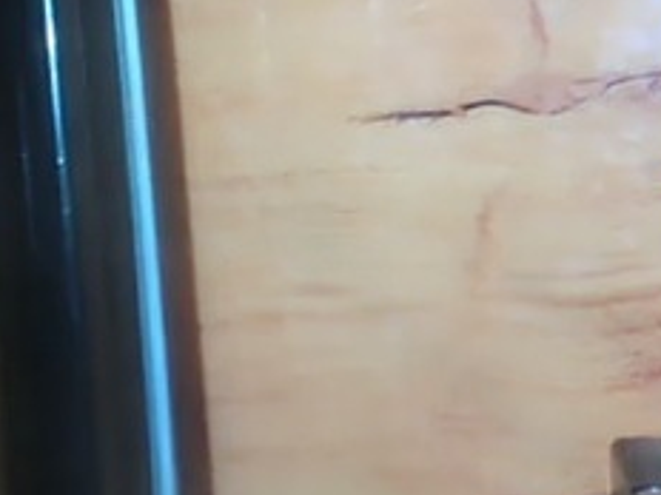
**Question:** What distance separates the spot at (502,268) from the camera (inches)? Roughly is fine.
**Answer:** I'd estimate 17 in.

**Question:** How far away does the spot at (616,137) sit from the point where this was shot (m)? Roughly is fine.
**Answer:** Approximately 0.40 m.

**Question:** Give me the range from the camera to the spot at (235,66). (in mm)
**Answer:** Depth: 458 mm.

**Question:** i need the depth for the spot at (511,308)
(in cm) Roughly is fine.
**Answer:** 42 cm or so.

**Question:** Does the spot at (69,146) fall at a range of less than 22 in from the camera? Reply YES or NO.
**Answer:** YES

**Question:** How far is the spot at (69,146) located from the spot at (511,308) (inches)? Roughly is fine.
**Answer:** About 6 in, straight-line.

